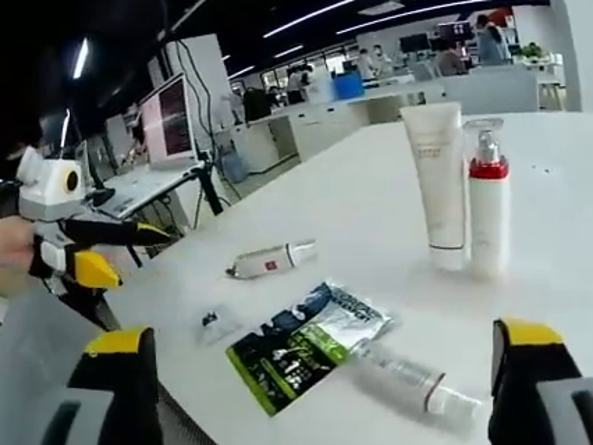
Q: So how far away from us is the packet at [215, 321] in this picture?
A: Approximately 357 mm.
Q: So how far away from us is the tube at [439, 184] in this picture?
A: Approximately 263 mm.
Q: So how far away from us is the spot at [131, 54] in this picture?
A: Approximately 548 mm.
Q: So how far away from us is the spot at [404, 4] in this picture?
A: Approximately 4232 mm.
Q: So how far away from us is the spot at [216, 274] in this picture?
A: Approximately 467 mm.
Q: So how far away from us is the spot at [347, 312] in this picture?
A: Approximately 301 mm.
